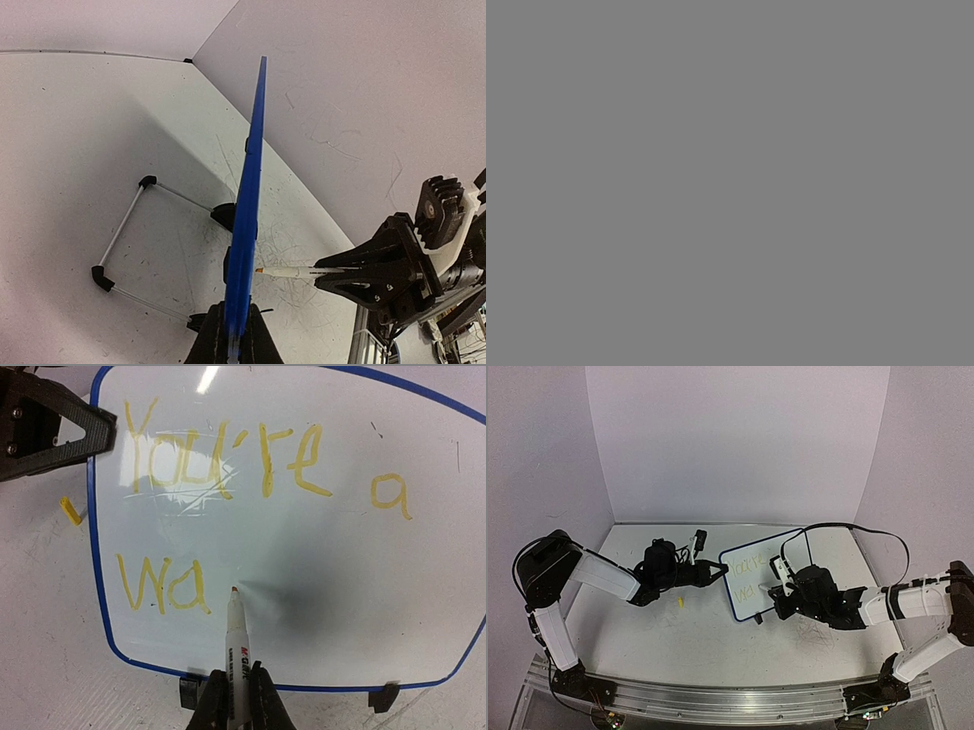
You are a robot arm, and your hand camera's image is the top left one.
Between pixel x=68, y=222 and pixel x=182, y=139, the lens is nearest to pixel x=68, y=222.
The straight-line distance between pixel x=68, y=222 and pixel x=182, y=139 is 25.0 centimetres.
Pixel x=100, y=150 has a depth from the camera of 29.4 centimetres.
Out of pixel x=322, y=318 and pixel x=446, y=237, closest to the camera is pixel x=446, y=237.
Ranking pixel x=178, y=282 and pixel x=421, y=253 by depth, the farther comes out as pixel x=178, y=282.
